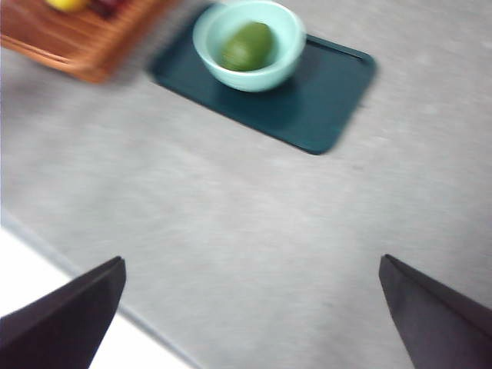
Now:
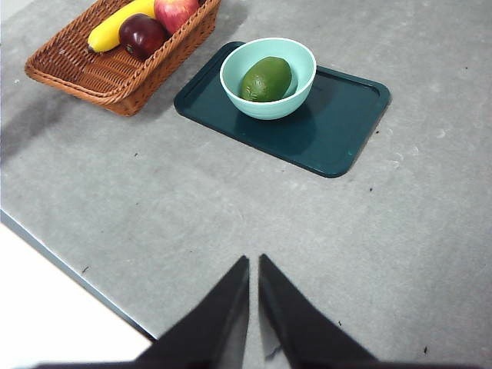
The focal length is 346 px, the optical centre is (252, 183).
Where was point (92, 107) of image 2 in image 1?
[55, 72]
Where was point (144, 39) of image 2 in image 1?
out of view
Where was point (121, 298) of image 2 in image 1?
hidden
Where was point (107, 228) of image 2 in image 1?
[78, 208]
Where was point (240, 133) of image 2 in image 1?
[221, 105]
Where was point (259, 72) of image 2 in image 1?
[240, 38]
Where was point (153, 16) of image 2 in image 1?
out of view
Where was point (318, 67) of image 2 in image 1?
[304, 34]
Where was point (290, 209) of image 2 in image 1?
[275, 187]
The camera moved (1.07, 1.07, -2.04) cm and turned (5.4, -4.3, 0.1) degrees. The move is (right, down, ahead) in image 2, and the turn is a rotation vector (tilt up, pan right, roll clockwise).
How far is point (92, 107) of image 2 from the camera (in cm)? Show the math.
Same point in image 1: (55, 72)
Lens distortion: small
Corrected for the turn = (55, 72) rotated by (-5.4, 4.3, -0.1) degrees = (92, 111)
Shift in y = 111 - 107 = 4 px, too small to triangulate
Depth ≈ 52.0 cm
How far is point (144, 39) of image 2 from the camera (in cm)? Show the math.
Same point in image 1: out of view, so can't triangulate
Depth ≈ 50.1 cm
